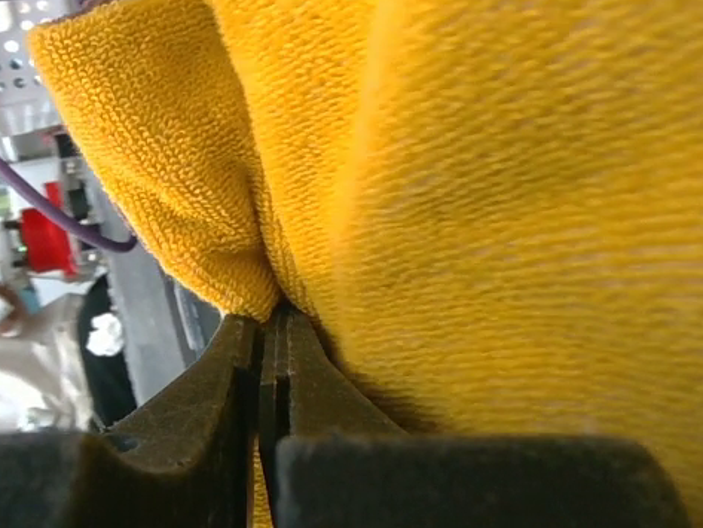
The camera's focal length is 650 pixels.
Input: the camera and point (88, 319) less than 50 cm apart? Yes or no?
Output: No
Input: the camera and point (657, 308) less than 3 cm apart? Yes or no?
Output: No
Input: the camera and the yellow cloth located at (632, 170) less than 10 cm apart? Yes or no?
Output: Yes
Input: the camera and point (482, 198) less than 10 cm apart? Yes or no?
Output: Yes
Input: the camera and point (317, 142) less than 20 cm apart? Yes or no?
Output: Yes
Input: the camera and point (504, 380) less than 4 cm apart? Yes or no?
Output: No
